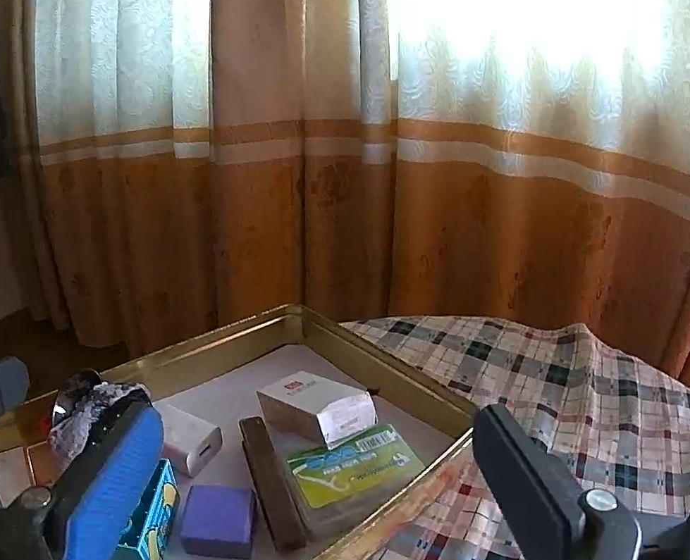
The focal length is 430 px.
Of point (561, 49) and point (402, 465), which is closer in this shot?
point (402, 465)

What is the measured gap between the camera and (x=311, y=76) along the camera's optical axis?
68.8cm

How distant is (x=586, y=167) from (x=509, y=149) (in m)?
0.117

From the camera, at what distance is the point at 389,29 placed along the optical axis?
0.600 metres

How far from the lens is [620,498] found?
0.231m

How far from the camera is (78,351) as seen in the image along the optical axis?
132.0 cm

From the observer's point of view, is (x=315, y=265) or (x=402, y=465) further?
(x=315, y=265)

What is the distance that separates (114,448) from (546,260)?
0.663 meters

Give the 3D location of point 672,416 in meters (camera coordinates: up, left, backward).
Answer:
(-0.118, -0.294, -0.289)

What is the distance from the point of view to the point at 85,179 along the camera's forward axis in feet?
3.476

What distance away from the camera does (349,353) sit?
345 millimetres

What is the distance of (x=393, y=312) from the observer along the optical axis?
759 millimetres

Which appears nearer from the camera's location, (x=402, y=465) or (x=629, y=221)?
(x=402, y=465)

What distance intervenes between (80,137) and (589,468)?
1.316 m

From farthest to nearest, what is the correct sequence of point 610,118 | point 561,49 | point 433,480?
point 561,49 → point 610,118 → point 433,480

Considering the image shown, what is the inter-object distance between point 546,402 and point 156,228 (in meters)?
0.939

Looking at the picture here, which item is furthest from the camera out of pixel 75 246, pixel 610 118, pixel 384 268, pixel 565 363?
pixel 75 246

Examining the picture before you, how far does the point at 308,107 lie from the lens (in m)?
0.711

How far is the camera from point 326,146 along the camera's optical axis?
726 mm

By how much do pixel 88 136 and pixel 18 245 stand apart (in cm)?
68.4

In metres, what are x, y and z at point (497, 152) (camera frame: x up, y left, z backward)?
(0.187, -0.226, -0.589)

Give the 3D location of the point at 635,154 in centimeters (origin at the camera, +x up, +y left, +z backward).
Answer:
(19.3, -44.9, -53.6)

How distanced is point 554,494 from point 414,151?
2.032ft
